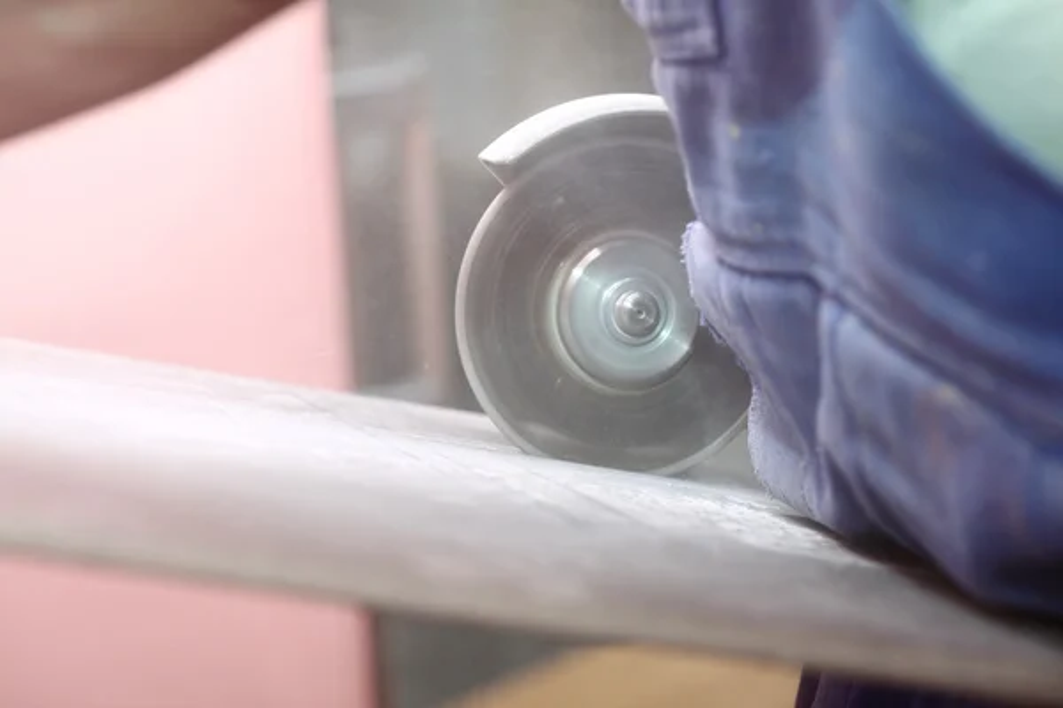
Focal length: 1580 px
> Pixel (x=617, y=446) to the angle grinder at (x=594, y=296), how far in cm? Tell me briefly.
5.8 centimetres
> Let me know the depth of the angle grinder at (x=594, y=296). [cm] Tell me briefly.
The depth is 58.1 centimetres.
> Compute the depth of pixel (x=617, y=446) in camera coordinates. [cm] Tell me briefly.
It's about 56.2 centimetres away.
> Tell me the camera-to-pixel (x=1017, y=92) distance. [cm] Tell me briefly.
Somewhere near 33.6 centimetres.
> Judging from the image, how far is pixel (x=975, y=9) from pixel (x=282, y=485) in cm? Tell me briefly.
Straight line: 17.9 centimetres.
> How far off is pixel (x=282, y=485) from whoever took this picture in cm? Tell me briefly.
Around 31.6 centimetres.
